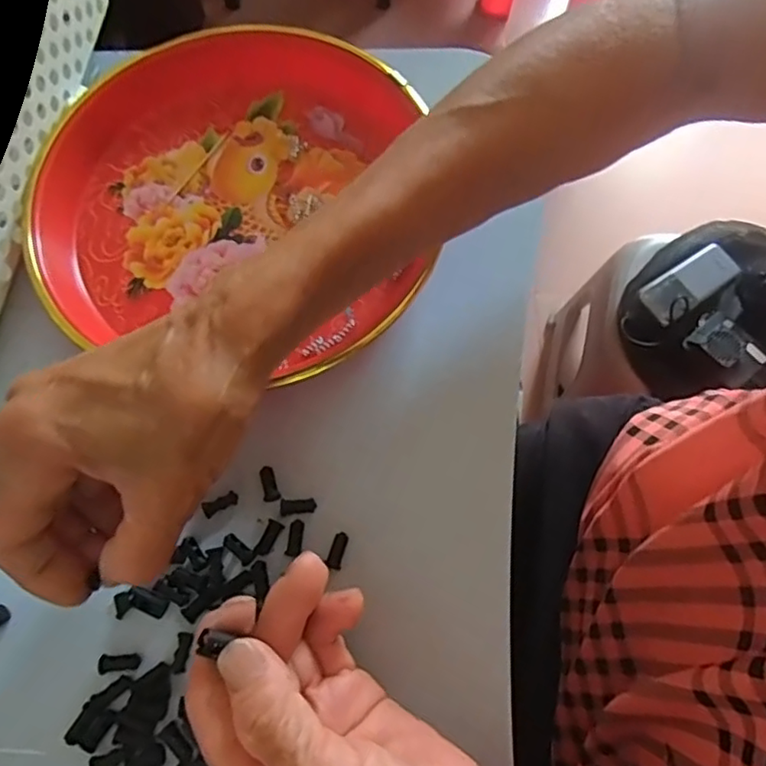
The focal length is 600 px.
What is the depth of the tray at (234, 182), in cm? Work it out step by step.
Endpoints: (23, 253), (435, 255)
Actual size ≈ 22.7 cm
Size in pixels = √((435 - 23)² + (255 - 253)²) = 412 px
Depth = focal length × actual size / size in pixels = 600 × 22.7 / 412 = 33.1 cm
